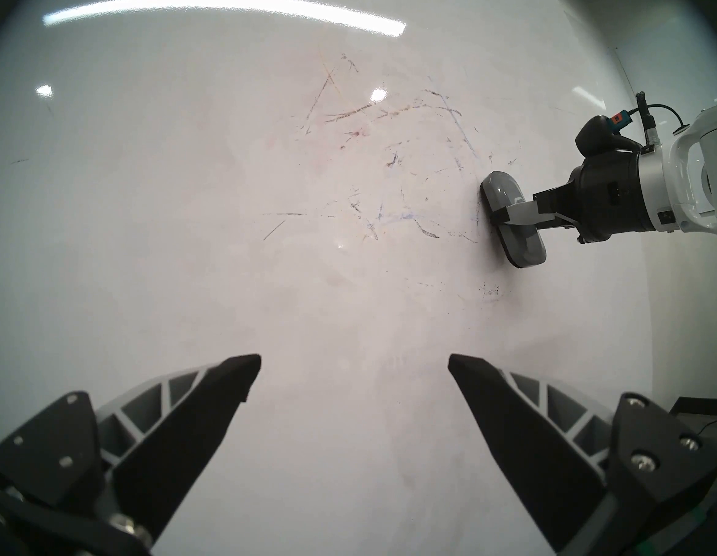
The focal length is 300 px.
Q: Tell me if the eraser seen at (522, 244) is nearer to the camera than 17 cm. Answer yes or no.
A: No
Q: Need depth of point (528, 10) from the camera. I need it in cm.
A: About 50.6 cm
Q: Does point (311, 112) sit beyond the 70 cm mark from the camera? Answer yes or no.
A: No
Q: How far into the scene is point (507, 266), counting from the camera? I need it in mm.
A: About 376 mm
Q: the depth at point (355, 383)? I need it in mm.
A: About 277 mm
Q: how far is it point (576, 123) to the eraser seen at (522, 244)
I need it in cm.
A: About 38.1 cm
